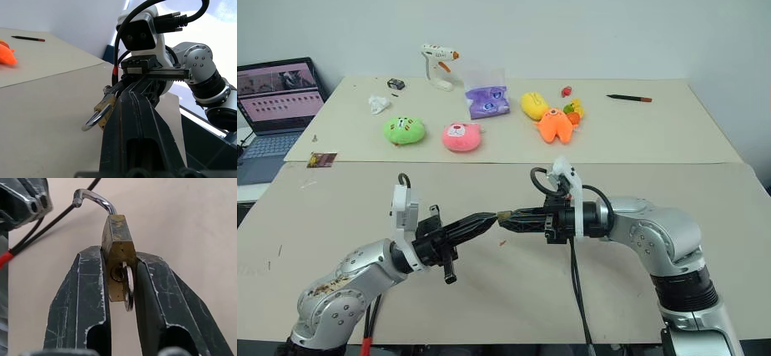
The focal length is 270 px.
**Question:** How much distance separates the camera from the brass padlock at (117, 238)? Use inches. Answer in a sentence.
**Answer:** The distance from the camera to the brass padlock at (117, 238) is 3.6 inches.

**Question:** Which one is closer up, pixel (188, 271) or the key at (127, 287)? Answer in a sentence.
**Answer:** From the camera's viewpoint, the closer of pixel (188, 271) and the key at (127, 287) is the key at (127, 287).

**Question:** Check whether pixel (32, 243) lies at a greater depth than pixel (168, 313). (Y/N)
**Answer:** Y

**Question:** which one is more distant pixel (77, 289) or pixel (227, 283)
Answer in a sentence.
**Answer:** In terms of distance to the camera, between pixel (77, 289) and pixel (227, 283) the larger belongs to pixel (227, 283).

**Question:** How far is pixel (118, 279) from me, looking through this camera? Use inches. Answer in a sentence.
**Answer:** Pixel (118, 279) sits 3.8 inches from the camera.

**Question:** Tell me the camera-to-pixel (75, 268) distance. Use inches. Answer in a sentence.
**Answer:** The range from the camera to pixel (75, 268) is 3.1 inches.

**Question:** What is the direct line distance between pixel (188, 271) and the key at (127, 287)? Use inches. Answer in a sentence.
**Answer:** The vector from pixel (188, 271) to the key at (127, 287) has a length of 5.5 inches.

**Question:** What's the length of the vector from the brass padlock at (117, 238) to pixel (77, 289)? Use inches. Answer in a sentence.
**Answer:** The direct distance between the brass padlock at (117, 238) and pixel (77, 289) works out to 1.1 inches.

